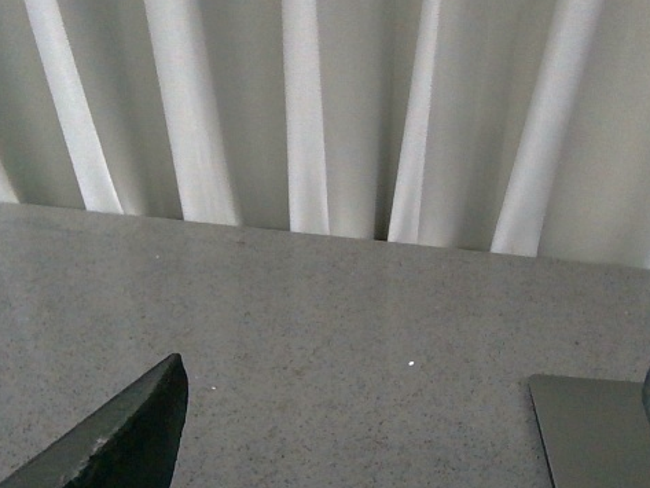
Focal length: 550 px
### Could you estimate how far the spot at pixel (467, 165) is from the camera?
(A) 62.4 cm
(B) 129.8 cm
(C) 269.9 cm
A

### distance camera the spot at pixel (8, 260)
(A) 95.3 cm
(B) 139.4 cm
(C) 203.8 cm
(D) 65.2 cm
D

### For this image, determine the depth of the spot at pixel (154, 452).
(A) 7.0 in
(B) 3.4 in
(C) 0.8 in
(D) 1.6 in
B

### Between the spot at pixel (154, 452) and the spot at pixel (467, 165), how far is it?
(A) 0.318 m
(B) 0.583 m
B

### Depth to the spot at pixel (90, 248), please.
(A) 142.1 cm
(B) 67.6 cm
B

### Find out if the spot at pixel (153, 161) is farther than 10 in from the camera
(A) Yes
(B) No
A

